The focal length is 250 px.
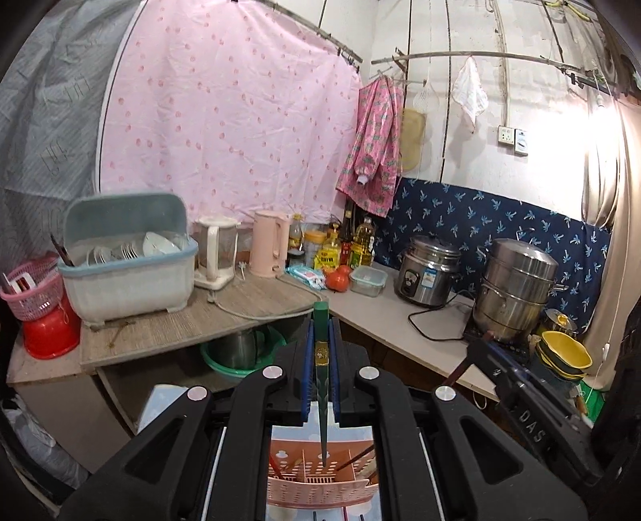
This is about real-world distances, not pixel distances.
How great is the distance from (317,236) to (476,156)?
934 millimetres

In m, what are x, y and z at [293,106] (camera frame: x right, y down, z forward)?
(-0.121, -0.677, 0.935)

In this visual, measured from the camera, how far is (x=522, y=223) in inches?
32.07

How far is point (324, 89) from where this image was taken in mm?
1022

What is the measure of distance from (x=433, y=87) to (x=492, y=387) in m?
1.482

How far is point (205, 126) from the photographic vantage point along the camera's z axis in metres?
0.692

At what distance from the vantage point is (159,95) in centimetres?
52.9

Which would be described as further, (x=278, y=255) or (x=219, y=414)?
(x=278, y=255)

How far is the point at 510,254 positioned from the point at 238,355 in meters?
0.994

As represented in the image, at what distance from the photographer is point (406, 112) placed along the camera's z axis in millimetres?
1211

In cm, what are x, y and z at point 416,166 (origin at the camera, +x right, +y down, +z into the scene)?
(54.2, -53.3, 125.3)

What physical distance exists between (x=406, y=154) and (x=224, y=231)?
1066 mm

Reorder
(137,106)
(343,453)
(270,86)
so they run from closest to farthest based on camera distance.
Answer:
(343,453) → (137,106) → (270,86)

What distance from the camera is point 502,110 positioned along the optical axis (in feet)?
2.736

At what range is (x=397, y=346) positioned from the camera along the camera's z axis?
27.04 inches

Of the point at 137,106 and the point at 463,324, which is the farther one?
the point at 463,324

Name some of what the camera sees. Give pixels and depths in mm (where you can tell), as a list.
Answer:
- counter (381, 309): 904 mm
- pink slotted utensil holder (321, 487)
- steamer pot (517, 285): 587 mm
- rice cooker (429, 271): 901 mm
- dish rack (124, 261): 440 mm
- green chopstick (321, 361)

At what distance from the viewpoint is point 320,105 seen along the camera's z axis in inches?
41.09
